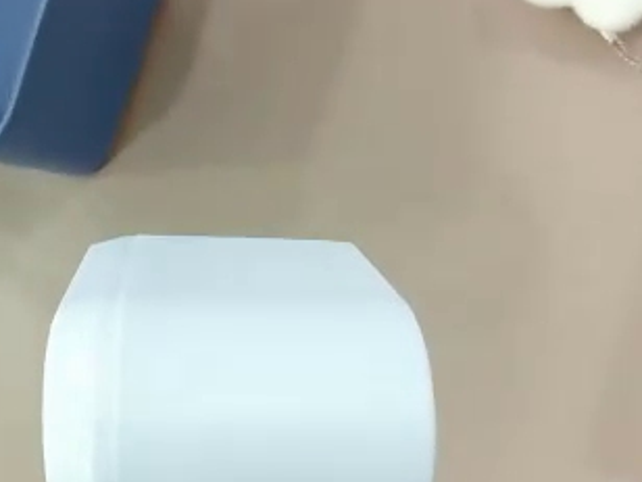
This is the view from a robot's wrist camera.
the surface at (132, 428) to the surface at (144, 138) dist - 374mm
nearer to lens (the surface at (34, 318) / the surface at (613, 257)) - the surface at (613, 257)
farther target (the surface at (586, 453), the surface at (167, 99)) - the surface at (167, 99)
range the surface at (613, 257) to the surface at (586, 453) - 89mm
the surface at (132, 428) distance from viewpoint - 87mm
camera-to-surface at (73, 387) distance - 89mm
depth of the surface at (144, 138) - 443mm
